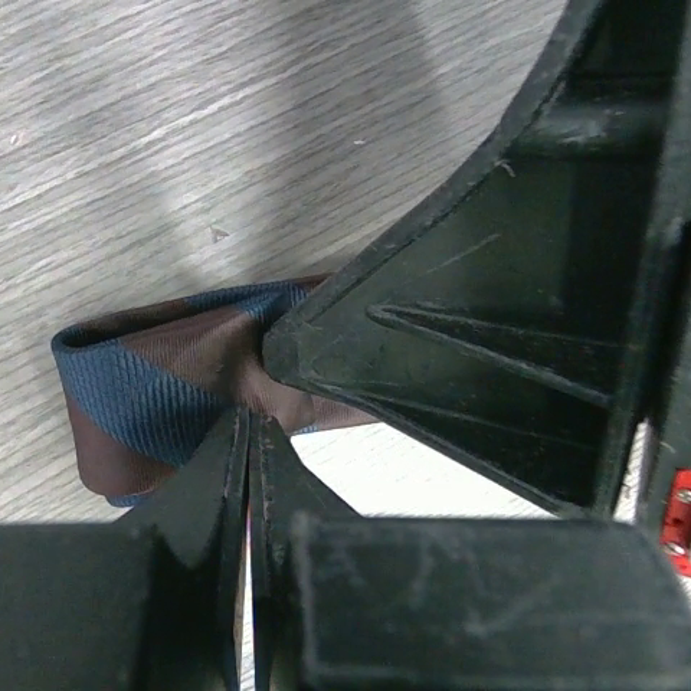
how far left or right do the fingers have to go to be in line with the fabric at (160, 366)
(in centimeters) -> left by 1.8 cm
